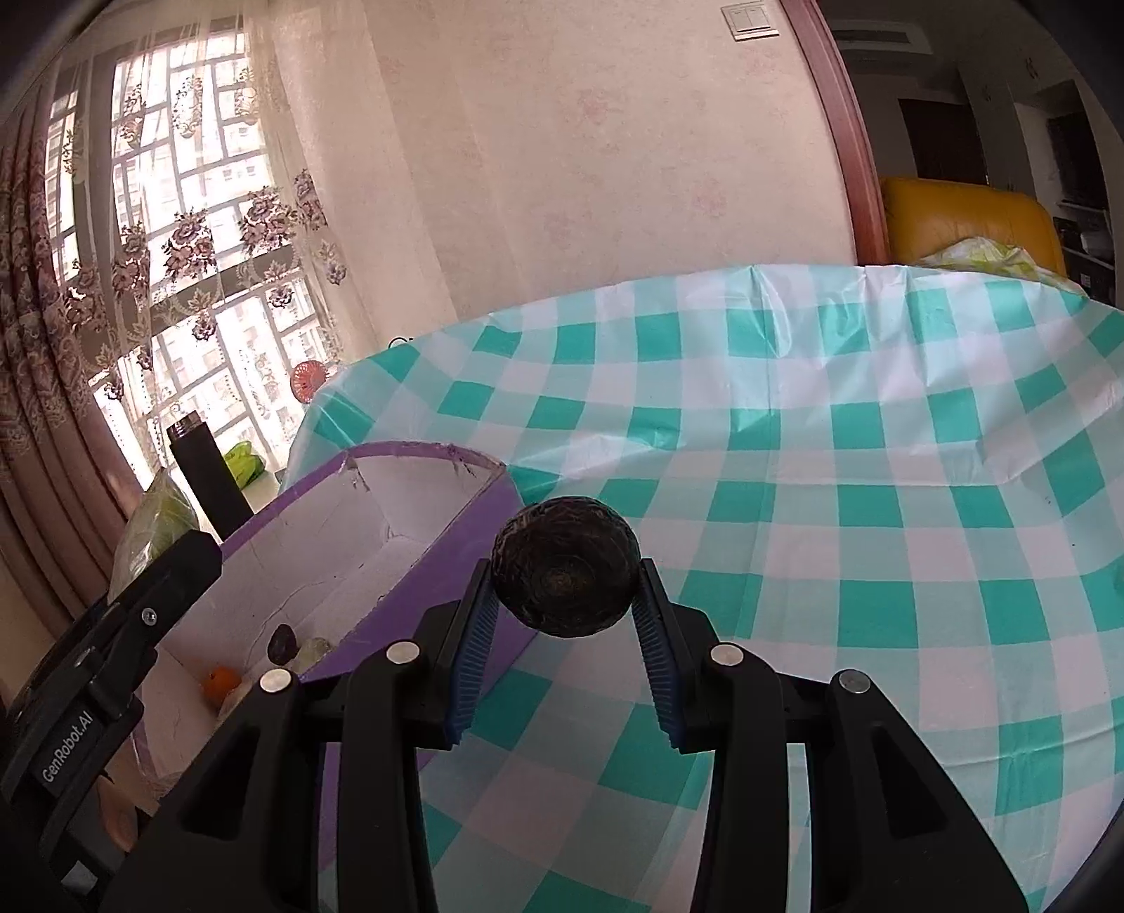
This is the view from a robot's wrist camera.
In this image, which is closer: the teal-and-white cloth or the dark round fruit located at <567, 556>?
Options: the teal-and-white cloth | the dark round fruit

the dark round fruit

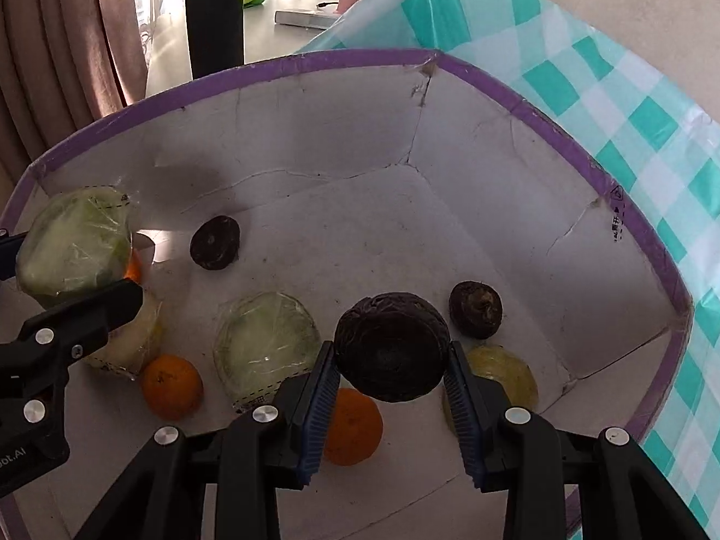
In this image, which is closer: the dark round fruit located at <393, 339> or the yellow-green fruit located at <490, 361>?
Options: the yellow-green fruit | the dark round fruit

the dark round fruit

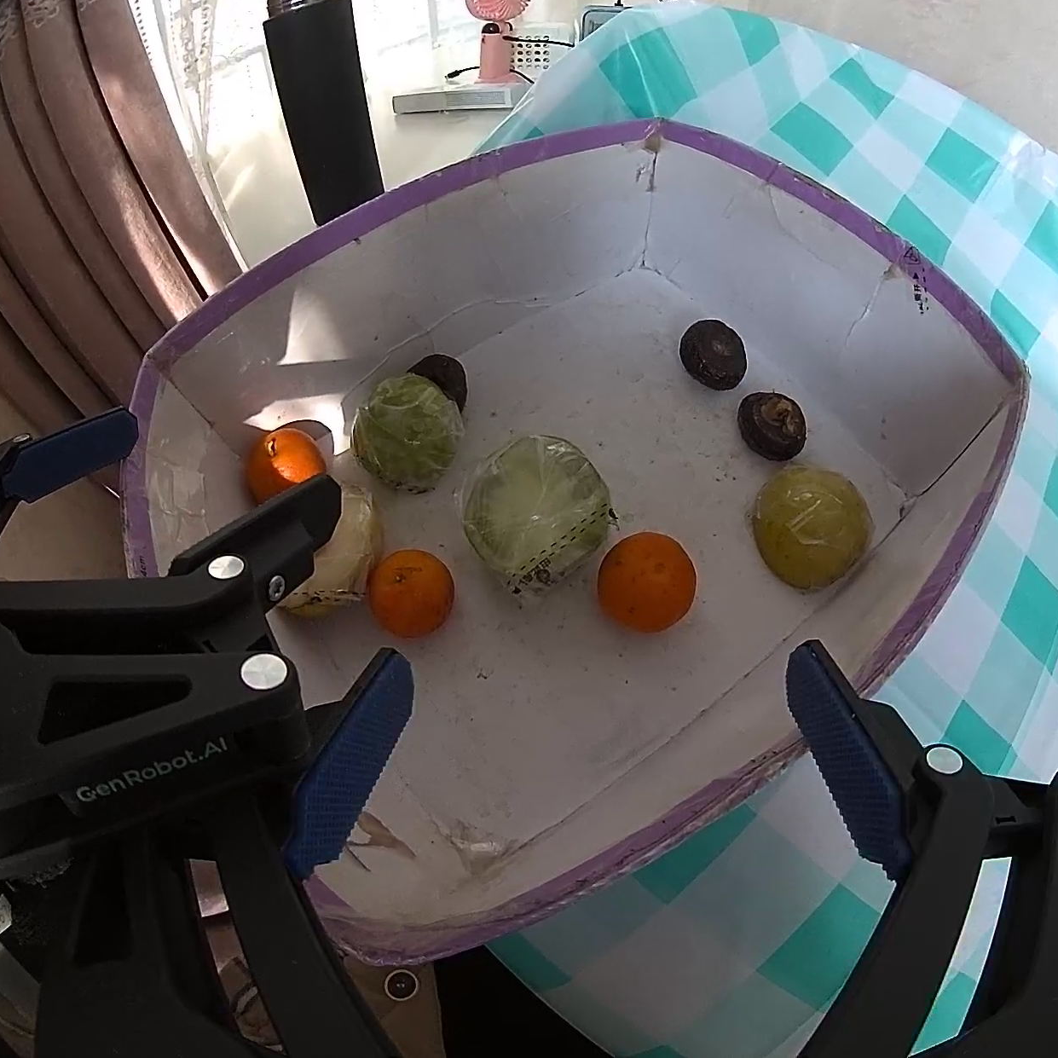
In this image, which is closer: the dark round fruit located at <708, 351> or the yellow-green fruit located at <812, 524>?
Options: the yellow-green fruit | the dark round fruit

the yellow-green fruit

